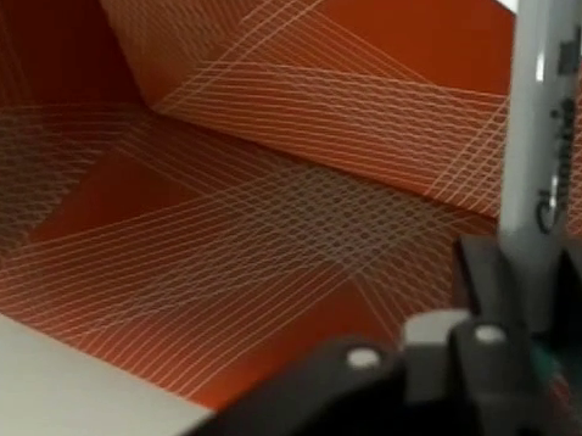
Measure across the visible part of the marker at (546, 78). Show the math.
Real size ≈ 1.1 cm
Endpoints: (511, 76), (579, 81)
Apparent size = √((579 − 511)² + (81 − 76)²) = 68 px
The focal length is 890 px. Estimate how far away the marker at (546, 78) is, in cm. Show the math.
Depth = focal length × real size ÷ apparent size = 890 × 1.1 ÷ 68 = 14.4 cm
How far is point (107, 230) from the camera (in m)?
1.204
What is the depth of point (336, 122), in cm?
110.8
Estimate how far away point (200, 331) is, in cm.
110.3
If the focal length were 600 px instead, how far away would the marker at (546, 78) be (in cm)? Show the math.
Depth = focal length × real size ÷ apparent size = 600 × 1.1 ÷ 68 = 9.7 cm
